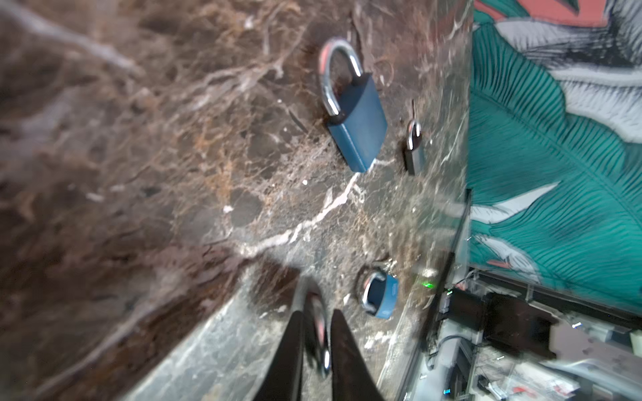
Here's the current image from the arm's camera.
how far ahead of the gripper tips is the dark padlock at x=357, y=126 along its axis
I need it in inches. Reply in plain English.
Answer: To be level with the dark padlock at x=357, y=126, the gripper must still advance 2.8 in.
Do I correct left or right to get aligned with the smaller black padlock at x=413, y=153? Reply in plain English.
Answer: Relative to the gripper, the smaller black padlock at x=413, y=153 is on the right.
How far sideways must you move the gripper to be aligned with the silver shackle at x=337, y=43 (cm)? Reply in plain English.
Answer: In the left-right direction, the silver shackle at x=337, y=43 is displaced from the claw by 1.4 cm to the right.
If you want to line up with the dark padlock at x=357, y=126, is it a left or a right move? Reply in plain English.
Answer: From the hand's current position, the dark padlock at x=357, y=126 is to the right.
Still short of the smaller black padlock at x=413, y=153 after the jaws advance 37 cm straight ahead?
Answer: nope
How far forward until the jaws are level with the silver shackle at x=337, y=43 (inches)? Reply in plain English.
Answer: The remaining forward travel before the fingers are even with the silver shackle at x=337, y=43 is 3.0 in.
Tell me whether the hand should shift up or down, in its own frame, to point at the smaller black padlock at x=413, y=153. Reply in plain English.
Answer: In the gripper's frame, the vertical direction toward the smaller black padlock at x=413, y=153 is up.
